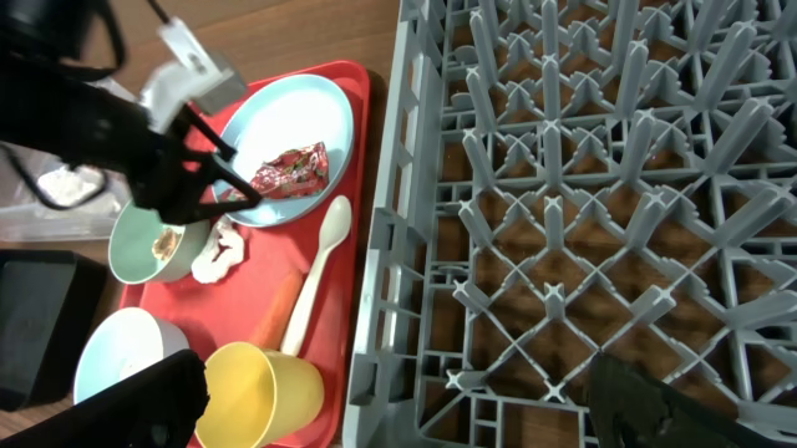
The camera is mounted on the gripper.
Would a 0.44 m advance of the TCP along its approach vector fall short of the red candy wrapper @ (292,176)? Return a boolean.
False
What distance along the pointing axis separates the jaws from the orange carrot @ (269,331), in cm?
21.9 cm
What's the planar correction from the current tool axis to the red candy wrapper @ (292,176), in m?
0.108 m left / 0.057 m down
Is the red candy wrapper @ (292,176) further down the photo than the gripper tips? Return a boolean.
False
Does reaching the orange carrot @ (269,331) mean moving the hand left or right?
Left
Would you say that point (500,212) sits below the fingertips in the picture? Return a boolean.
False
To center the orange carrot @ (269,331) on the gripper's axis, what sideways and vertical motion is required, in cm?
11.5 cm left / 17.0 cm down
